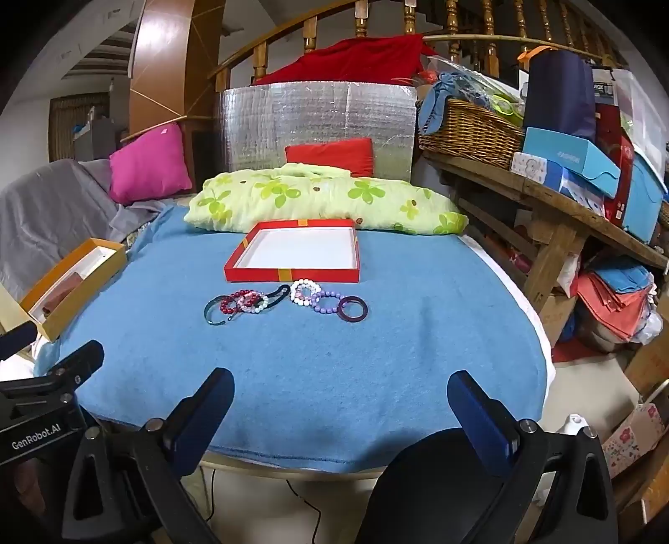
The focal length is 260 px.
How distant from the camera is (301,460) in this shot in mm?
295

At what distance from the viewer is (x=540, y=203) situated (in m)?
0.481

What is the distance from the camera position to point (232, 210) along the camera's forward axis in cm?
65.7

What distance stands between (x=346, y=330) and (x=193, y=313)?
0.271 meters

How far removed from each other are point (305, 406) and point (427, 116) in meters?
0.910

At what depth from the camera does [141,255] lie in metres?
0.601

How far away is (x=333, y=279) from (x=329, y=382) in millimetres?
213

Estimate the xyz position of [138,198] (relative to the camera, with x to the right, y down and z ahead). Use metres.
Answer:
(-0.826, -0.396, 0.762)

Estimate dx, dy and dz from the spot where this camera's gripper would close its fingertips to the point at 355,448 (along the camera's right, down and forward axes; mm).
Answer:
(21, 164, 164)

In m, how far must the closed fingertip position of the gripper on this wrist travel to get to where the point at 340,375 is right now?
0.211

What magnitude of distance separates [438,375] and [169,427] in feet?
1.109

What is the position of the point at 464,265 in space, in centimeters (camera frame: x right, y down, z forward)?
(30.4, -7.1, 57.0)

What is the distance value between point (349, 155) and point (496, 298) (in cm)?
93.4

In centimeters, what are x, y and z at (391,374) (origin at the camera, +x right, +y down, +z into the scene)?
(7.1, 10.7, 33.1)

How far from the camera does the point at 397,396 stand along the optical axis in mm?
314

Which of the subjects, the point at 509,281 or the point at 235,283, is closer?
the point at 235,283

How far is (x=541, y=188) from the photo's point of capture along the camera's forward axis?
1.332 feet

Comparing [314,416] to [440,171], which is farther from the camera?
[440,171]

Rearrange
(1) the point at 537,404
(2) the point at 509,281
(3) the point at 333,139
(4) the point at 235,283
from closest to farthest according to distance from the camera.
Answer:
1. (1) the point at 537,404
2. (4) the point at 235,283
3. (2) the point at 509,281
4. (3) the point at 333,139

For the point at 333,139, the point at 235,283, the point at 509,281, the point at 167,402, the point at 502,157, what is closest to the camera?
the point at 167,402

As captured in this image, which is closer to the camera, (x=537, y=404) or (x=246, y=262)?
(x=537, y=404)

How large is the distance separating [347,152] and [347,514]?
4.392 ft

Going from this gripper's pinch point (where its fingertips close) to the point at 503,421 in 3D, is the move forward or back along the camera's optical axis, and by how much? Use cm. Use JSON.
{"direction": "back", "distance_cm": 6.2}

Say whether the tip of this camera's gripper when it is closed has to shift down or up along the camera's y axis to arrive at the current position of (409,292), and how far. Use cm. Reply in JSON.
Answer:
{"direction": "up", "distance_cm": 4.1}

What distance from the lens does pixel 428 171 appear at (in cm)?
117.6

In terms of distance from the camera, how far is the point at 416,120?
97.0cm

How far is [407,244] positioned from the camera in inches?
25.57
